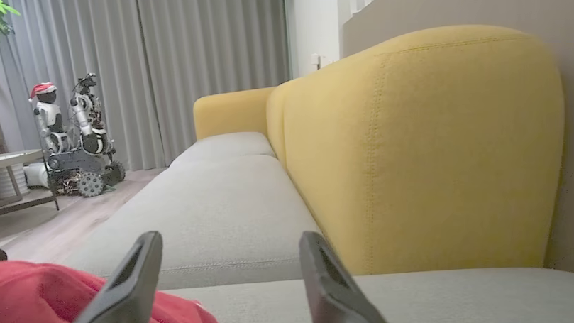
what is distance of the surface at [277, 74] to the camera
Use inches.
146.5in

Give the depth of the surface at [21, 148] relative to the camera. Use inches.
134.1in

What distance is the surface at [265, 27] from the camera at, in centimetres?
364.3cm

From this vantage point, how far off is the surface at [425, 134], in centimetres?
54.2cm

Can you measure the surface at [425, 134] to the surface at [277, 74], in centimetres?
329.7cm

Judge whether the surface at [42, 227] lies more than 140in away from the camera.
no

